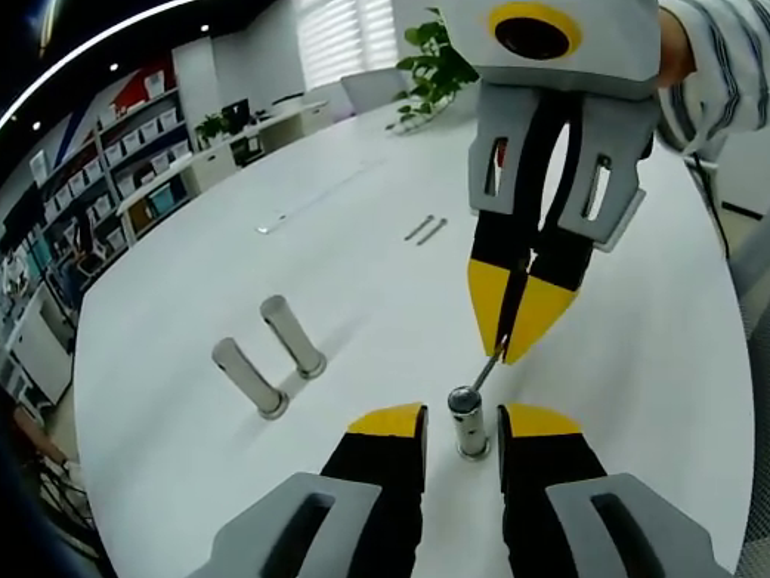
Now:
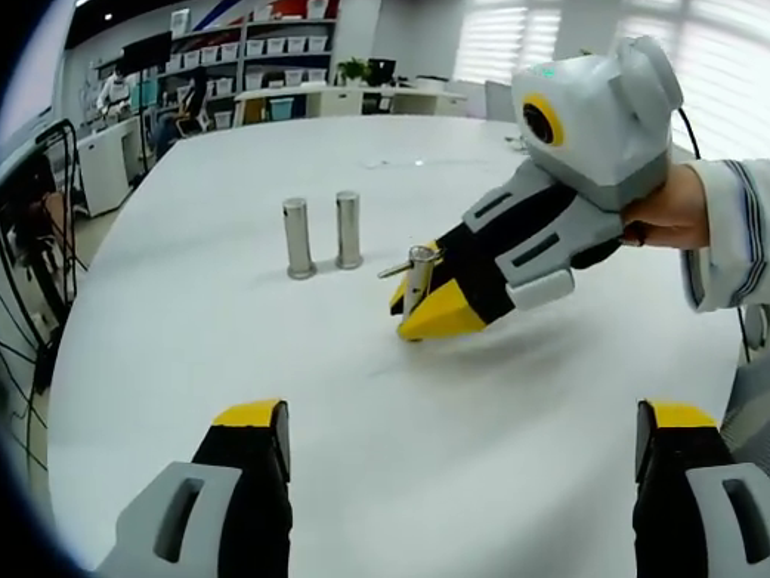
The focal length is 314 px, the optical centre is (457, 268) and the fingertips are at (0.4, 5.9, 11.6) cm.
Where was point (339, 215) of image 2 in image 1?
[273, 329]
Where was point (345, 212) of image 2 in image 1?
[278, 323]
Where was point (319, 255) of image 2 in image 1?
[278, 376]
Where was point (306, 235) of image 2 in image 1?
[253, 370]
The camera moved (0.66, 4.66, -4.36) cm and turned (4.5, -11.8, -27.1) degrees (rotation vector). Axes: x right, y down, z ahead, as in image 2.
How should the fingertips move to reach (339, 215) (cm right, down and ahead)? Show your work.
Same point in image 1: (273, 329)
Lens distortion: significant, but it mostly cancels in the depth
Without the rotation = (273, 329) rotated by (-4.5, 11.8, 27.1) degrees = (337, 278)
Parallax in y = 278 − 215 = 63 px
Pixels from centre = 278 − 268 = 10 px
Depth = (focal length × move down − pixels from centre × move ahead) ÷ parallax = (314 × 4.66 − 10 × (-4.36)) ÷ 63 = (1463.24 − (-43.6)) ÷ 63 = 1506.84 ÷ 63 = 23.9 cm
Right of the camera ≈ -9.5 cm
Down from the camera ≈ -4.3 cm
Offset = (right, down, depth) − fingertips = (-9.5, -4.3, 23.9) − (0.4, 5.9, 11.6) = (-9.9, -10.2, 12.3) cm
Would closing now pinch that exact spot? no
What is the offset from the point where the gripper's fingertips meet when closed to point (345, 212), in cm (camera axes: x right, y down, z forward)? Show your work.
Same point in image 1: (278, 323)
Lens distortion: significant, but it mostly cancels in the depth
Without the rotation = (278, 323) rotated by (-4.5, 11.8, 27.1) degrees = (343, 275)
Parallax in y = 275 − 212 = 63 px
Pixels from centre = 275 − 268 = 7 px
Depth = (focal length × move down − pixels from centre × move ahead) ÷ parallax = (314 × 4.66 − 7 × (-4.36)) ÷ 63 = (1463.24 − (-30.52)) ÷ 63 = 1493.76 ÷ 63 = 23.7 cm
Right of the camera ≈ -9.0 cm
Down from the camera ≈ -4.5 cm
Offset = (right, down, depth) − fingertips = (-9.0, -4.5, 23.7) − (0.4, 5.9, 11.6) = (-9.4, -10.4, 12.1) cm
Would closing now pinch that exact spot? no
